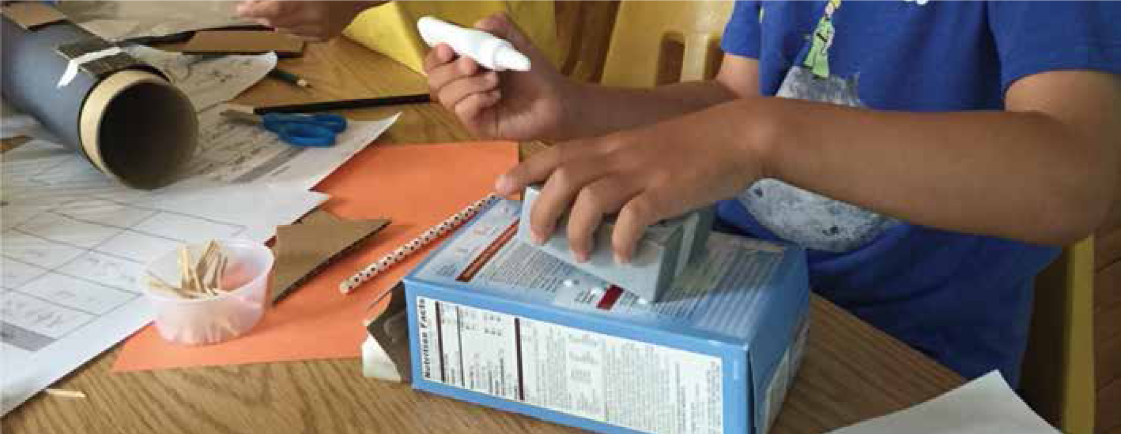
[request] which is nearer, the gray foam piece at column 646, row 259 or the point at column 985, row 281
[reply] the gray foam piece at column 646, row 259
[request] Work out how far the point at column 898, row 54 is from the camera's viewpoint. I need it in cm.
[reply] approximately 110.1cm
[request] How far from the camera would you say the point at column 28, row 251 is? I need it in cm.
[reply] approximately 107.4cm
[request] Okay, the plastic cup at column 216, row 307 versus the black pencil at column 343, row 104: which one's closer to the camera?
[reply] the plastic cup
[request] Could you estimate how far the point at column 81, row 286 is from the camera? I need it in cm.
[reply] approximately 102.5cm
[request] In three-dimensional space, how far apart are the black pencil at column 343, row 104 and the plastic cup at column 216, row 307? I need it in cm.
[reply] approximately 36.8cm
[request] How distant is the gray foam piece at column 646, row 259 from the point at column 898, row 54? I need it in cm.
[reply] approximately 32.6cm
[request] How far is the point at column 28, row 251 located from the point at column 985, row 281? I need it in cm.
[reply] approximately 61.6cm
